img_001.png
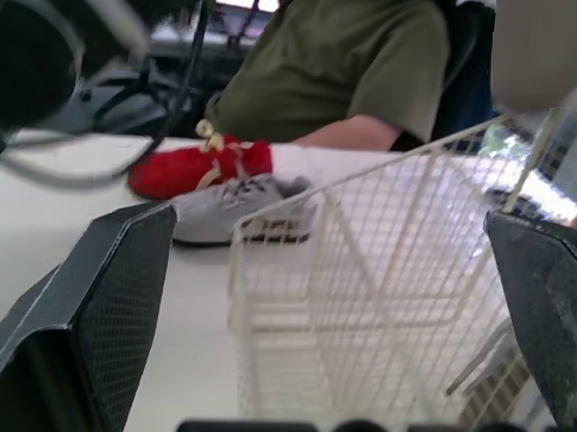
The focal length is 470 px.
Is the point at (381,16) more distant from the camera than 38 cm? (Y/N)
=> Y
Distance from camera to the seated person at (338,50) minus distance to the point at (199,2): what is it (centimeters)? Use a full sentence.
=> Along the viewing axis, the seated person at (338,50) lies beyond the point at (199,2) by 60.6 cm.
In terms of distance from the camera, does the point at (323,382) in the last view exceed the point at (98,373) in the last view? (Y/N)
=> Y
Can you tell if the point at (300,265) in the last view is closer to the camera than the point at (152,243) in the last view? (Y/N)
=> N
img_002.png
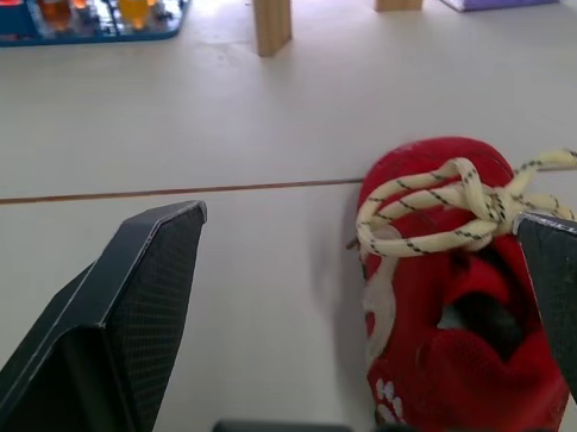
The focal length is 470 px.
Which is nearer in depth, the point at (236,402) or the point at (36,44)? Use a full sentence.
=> Of the point at (236,402) and the point at (36,44), the shallower in depth is the point at (236,402).
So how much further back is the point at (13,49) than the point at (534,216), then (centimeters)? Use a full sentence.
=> The distance from the camera to the point at (13,49) exceeds that to the point at (534,216) by 33.2 cm.
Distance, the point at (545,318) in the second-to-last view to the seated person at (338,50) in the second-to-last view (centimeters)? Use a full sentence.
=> distance from the point at (545,318) in the second-to-last view to the seated person at (338,50) in the second-to-last view is roughly 84.3 cm
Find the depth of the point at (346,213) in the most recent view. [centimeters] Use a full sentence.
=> The point at (346,213) in the most recent view has a depth from the camera of 23.5 cm.
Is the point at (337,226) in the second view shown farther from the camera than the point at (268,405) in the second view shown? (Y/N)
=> Y
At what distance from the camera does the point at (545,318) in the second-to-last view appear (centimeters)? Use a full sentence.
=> The distance from the camera to the point at (545,318) in the second-to-last view is 7.8 cm.
